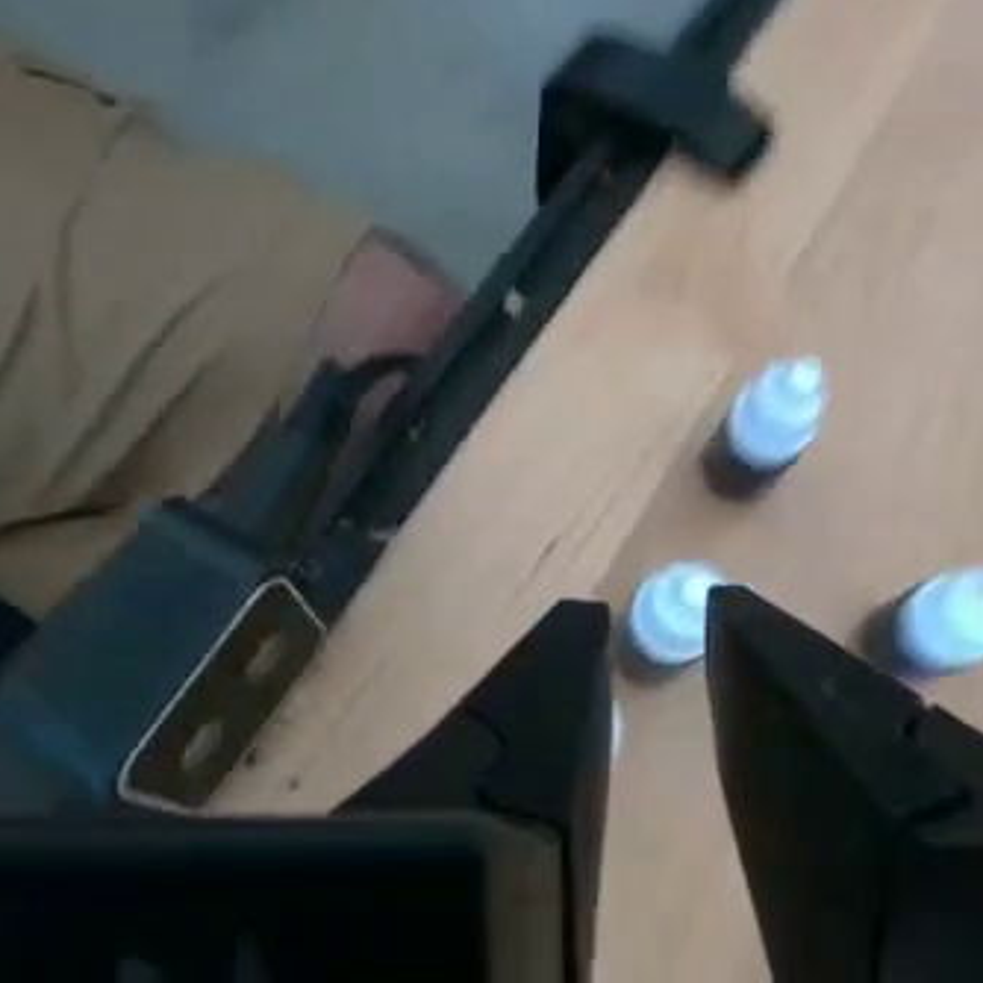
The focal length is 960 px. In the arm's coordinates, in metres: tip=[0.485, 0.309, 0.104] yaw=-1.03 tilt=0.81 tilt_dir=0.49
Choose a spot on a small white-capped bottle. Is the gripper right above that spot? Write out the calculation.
Small white-capped bottle: pixel (775, 419)
Where the gripper would land: (596, 750)
Gap right in the picture ~ 0.034 m
Gap up in the picture ~ 0.059 m
Picture right, in the arm's axes = (cos(yaw), sin(yaw)) = (cos(-1.03), sin(-1.03)) = (0.515, -0.857)
Picture up, in the arm's axes = (-sin(yaw), cos(yaw)) = (0.857, 0.515)
Move = gap right * picture right + gap up * picture up = 0.034 * (0.515, -0.857) + 0.059 * (0.857, 0.515) = (0.068, 0.001) m
Goal = tip + move = (0.485, 0.309) + (0.068, 0.001) = (0.553, 0.310) m
Distance to move = sqrt(0.068**2 + 0.001**2) = 0.068 m
Lined up (within 0.02 m)? 0.068 >= 0.02, so no
